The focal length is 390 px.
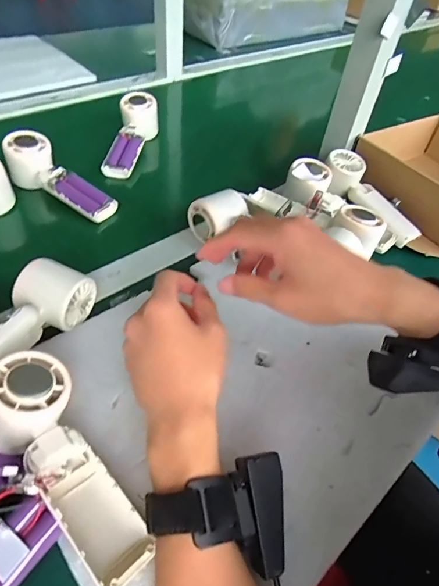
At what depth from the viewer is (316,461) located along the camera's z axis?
315 mm

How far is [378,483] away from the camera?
0.305 metres

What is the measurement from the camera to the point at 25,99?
70.0 centimetres

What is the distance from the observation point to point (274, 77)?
113.8cm

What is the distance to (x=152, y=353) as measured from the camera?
10.64 inches

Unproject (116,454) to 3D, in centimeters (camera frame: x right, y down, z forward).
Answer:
(-8.0, 12.5, 30.6)

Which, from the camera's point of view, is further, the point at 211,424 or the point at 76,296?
the point at 76,296

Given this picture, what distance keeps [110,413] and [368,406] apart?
22.5 centimetres

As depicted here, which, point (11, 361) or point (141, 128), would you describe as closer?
point (11, 361)

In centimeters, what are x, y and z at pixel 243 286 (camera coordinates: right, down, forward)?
(1.8, -0.5, 29.6)

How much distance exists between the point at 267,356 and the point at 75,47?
104.4 centimetres

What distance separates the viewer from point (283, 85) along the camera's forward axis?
123.4 cm

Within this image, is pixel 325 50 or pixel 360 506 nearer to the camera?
pixel 360 506

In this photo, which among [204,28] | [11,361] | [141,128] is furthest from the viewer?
[204,28]

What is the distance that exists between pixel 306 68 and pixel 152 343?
116.8cm

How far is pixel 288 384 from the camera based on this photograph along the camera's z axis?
0.362m

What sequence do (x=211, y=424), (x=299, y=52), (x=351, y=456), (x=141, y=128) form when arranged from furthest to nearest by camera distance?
(x=299, y=52)
(x=141, y=128)
(x=351, y=456)
(x=211, y=424)

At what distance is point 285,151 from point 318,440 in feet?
5.085

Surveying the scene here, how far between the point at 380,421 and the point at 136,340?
22.1 cm

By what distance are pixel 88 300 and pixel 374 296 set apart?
26.7 centimetres

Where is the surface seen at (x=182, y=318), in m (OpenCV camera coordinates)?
(-0.027, 0.018, 0.285)

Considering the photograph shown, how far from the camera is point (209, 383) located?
0.878 feet

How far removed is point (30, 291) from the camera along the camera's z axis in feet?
1.171
